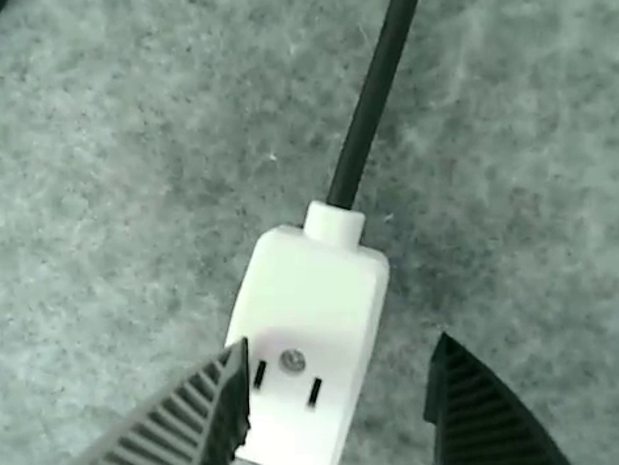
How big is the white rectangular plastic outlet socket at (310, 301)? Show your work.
Actual size ≈ 5.1 cm
Endpoints: (264, 464), (337, 209)
Size in the image = sqrt((337 - 264)^2 + (464 - 209)^2) = 265 px
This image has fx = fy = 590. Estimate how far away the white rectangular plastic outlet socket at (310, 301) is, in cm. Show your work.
Distance = focal length * actual size / size in the image = 590 * 5.1 / 265 = 11.4 cm
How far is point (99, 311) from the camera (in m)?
0.126
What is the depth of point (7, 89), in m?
0.118
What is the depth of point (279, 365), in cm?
11.3
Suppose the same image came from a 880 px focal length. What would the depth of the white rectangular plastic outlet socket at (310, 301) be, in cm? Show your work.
Distance = focal length * actual size / size in the image = 880 * 5.1 / 265 = 16.9 cm
